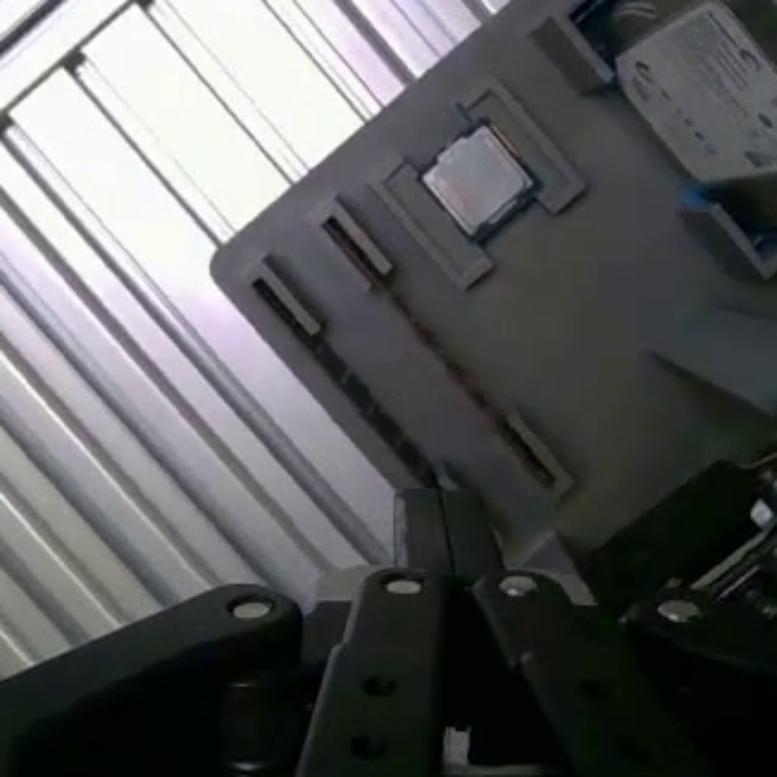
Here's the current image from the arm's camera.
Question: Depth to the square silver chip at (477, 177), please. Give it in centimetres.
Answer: 36 centimetres

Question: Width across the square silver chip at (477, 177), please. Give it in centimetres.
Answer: 3 centimetres

